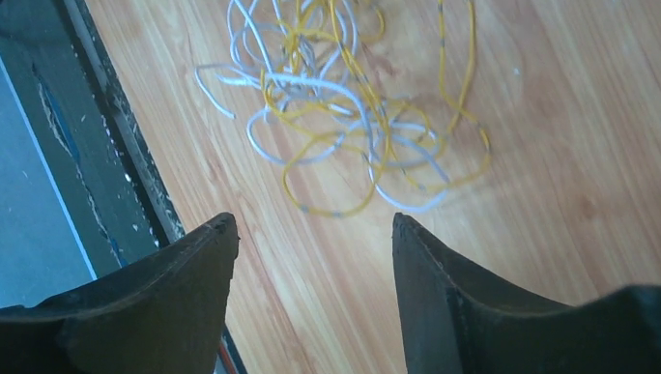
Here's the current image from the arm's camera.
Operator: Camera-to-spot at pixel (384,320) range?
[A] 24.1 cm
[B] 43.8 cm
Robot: A
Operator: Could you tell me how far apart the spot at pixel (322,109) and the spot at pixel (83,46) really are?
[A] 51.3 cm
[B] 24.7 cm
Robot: B
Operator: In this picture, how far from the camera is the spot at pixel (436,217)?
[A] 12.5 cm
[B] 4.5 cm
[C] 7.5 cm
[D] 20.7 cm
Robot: D
